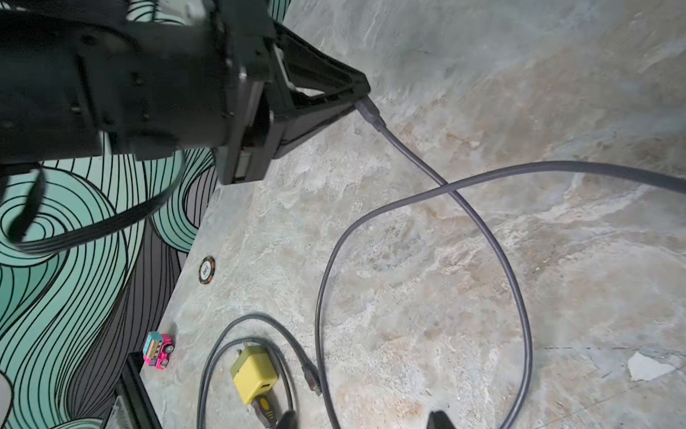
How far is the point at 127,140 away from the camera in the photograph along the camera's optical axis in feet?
0.546

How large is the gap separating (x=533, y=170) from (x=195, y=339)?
1.553 ft

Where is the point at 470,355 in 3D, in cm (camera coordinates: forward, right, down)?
(25.3, 10.0, 10.3)

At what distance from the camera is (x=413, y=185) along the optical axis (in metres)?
0.328

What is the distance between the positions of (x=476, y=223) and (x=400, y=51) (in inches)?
8.31

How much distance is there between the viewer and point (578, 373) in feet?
0.681

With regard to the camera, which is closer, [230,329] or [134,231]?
[230,329]

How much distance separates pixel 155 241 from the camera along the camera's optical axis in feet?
1.881

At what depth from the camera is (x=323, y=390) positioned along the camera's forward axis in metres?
0.324

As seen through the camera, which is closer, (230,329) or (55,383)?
(230,329)

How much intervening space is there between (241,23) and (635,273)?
0.865ft

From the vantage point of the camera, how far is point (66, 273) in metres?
0.504

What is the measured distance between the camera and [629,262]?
8.21 inches

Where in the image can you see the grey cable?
[570, 167]

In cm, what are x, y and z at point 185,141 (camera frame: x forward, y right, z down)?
(18.3, -8.2, -3.5)

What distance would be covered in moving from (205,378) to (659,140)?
522 millimetres

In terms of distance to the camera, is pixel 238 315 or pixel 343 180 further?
pixel 238 315

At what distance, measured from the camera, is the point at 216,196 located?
55.5cm
